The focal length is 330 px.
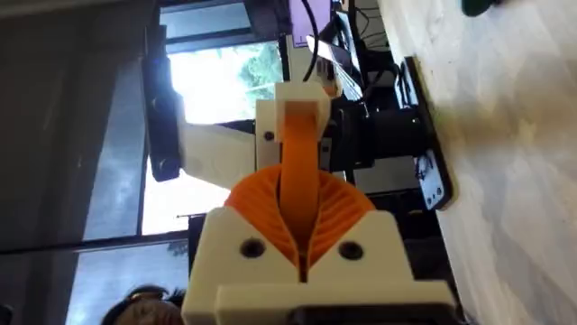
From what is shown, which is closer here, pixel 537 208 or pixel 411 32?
pixel 537 208

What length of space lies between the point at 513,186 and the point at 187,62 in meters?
2.38

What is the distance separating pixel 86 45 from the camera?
2.27 metres

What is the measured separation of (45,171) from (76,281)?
2.283 feet

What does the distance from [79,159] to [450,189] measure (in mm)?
2234

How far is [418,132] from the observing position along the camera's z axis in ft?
1.29

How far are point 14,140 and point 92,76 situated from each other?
0.61 metres

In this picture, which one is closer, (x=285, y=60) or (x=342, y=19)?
(x=342, y=19)

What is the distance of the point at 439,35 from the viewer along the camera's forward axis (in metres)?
0.34

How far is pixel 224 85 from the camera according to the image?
2283 millimetres

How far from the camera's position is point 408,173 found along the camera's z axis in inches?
71.75

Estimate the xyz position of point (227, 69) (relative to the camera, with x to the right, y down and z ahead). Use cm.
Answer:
(-45.3, -61.5, 230.7)

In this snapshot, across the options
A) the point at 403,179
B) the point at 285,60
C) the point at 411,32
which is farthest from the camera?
the point at 285,60

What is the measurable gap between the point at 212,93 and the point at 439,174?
2.09 m

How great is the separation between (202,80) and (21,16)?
1405 millimetres

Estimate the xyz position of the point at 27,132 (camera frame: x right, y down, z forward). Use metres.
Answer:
(-1.682, -0.163, 2.089)

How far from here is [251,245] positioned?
0.12 metres

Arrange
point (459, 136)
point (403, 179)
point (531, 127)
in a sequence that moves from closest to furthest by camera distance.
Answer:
point (531, 127) < point (459, 136) < point (403, 179)

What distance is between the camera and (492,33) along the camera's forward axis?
252 mm

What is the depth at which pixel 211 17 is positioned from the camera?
2.31 meters

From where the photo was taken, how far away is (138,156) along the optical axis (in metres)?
2.03

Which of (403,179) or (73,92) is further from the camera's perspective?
(73,92)

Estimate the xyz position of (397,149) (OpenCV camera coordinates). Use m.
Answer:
(0.126, -0.010, 0.397)
